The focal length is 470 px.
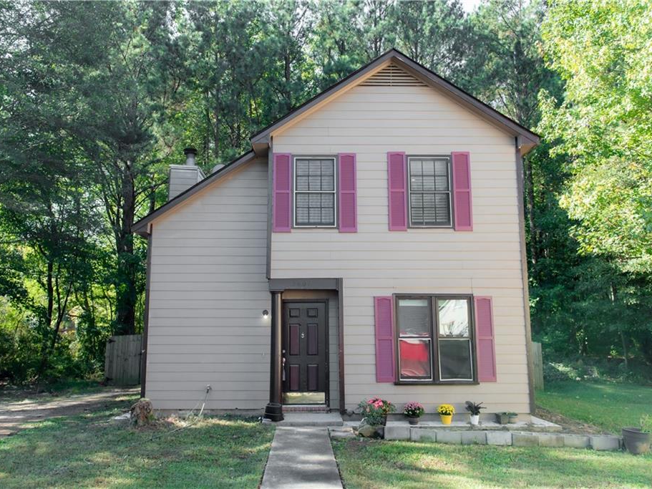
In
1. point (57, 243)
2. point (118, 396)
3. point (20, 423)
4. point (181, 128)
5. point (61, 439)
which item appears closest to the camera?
point (61, 439)

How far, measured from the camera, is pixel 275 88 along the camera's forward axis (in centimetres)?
1775

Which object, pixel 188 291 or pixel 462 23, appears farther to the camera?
pixel 462 23

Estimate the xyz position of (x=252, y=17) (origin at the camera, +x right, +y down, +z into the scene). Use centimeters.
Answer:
(-286, -876, 1825)

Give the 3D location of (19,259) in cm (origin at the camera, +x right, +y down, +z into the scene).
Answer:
(-926, 45, 1408)

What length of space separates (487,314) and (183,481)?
19.8 feet

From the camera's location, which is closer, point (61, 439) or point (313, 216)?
point (61, 439)

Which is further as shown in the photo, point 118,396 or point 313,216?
point 118,396

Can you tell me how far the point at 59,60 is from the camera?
11960mm

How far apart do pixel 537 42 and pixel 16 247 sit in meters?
19.9

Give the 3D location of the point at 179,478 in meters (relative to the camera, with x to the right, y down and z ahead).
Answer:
(-1.70, 2.72, 5.47)

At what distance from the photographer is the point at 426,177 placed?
941cm

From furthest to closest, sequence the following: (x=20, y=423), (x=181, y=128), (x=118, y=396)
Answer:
1. (x=181, y=128)
2. (x=118, y=396)
3. (x=20, y=423)

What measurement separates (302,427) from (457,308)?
3595mm

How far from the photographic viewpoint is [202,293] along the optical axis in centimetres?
946

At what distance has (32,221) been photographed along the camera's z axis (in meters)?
14.6

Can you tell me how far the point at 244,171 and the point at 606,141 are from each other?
34.8 feet

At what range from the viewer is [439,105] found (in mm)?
9521

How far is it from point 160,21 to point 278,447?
17.2 metres

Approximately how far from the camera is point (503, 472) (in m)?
5.86

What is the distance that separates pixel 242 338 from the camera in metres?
9.36

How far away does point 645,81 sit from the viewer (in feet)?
33.3

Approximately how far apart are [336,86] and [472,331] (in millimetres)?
5342
